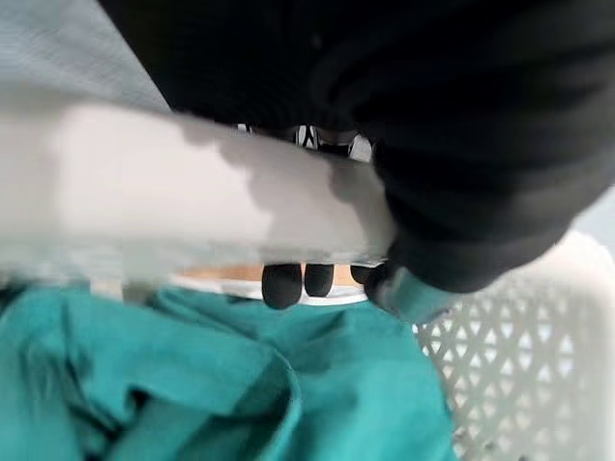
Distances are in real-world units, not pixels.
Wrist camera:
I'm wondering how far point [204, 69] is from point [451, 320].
about 19.5 centimeters
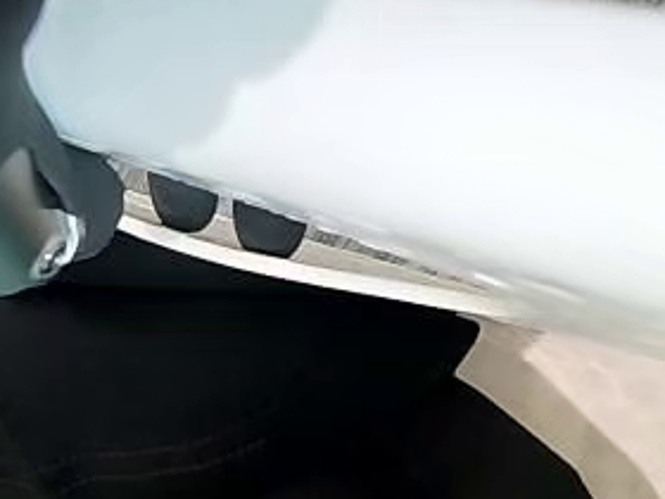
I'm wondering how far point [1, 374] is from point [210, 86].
about 11.8 centimeters
